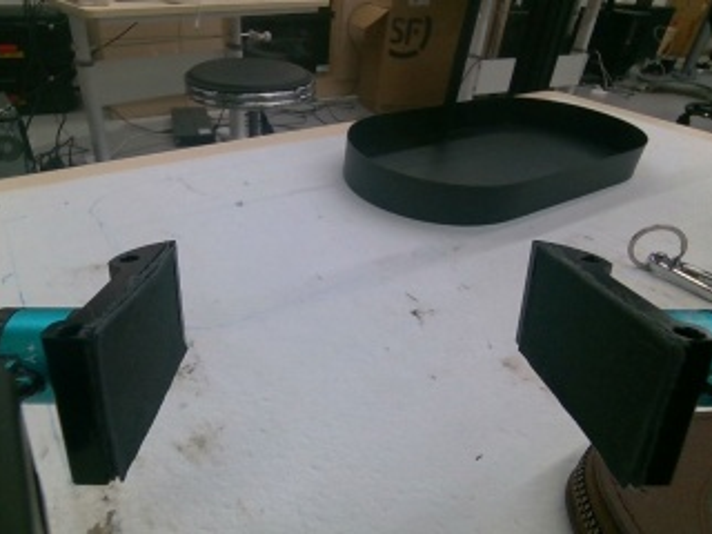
Depth of point [36, 143] from the viewer, in mm?
1788 mm

Seen from the camera, which is farther off, point [512, 125] or point [345, 47]?
Point [345, 47]

depth of point [377, 170]
(in mm)
337 mm

